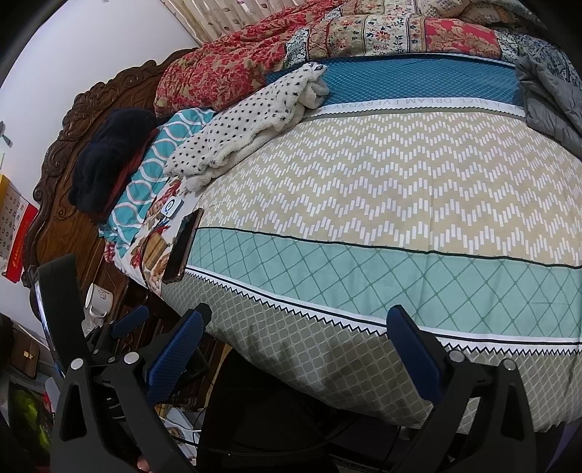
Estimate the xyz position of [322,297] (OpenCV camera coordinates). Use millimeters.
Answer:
(33, 55, 243)

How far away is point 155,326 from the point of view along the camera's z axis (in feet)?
2.127

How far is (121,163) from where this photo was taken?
0.564 m

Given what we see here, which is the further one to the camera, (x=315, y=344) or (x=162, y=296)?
(x=162, y=296)

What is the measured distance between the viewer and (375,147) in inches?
12.15

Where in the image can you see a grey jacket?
(545,102)

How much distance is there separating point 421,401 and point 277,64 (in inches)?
34.96

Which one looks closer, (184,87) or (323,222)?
(323,222)

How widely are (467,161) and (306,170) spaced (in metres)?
0.251

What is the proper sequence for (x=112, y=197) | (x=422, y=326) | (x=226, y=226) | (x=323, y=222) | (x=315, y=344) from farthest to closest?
1. (x=112, y=197)
2. (x=226, y=226)
3. (x=323, y=222)
4. (x=315, y=344)
5. (x=422, y=326)

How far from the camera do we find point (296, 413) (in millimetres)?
241

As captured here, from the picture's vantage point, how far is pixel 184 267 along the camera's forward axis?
0.383 m

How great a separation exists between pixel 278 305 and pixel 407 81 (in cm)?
53.1

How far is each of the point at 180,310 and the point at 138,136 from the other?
674mm

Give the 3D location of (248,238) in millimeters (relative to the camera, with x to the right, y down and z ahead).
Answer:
(-66, -15, 333)

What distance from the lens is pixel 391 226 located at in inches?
9.53

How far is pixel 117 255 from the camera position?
605 mm

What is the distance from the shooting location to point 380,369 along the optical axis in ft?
0.575
